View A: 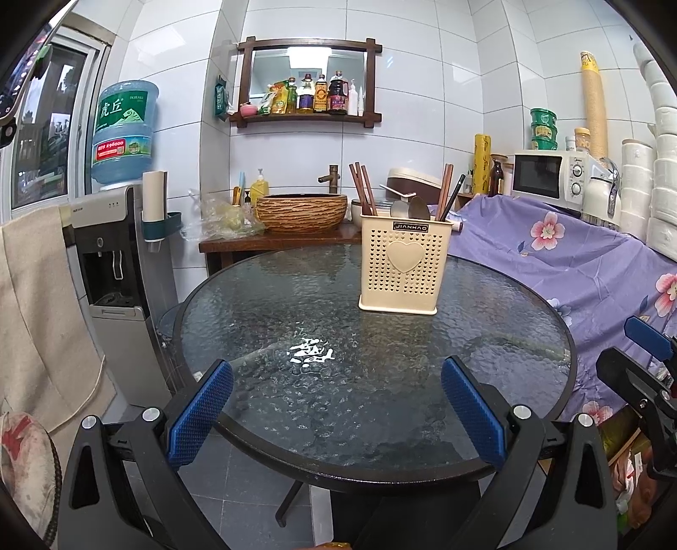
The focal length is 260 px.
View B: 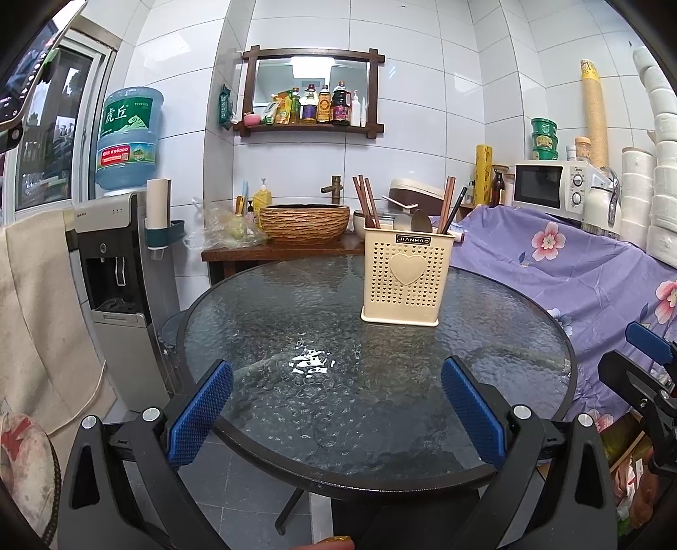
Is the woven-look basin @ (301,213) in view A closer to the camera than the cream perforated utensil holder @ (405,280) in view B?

No.

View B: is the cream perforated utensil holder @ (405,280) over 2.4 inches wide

Yes.

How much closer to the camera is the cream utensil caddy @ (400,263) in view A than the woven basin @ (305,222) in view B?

21.3 inches.

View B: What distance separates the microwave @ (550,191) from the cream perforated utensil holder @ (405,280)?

37.9 inches.

